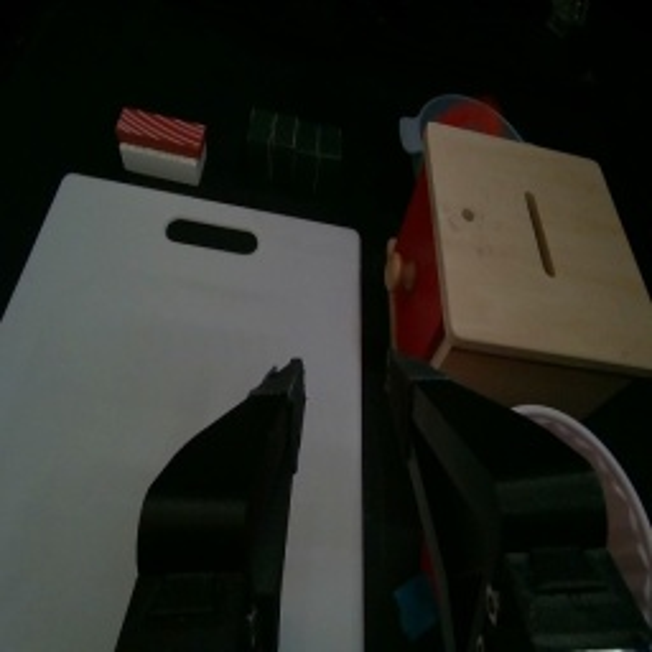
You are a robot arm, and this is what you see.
the spot at pixel (255, 151) range from camera: 375 millimeters
sensor-to-white board @ (179, 332) distance: 304 millimeters
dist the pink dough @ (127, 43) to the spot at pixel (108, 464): not found
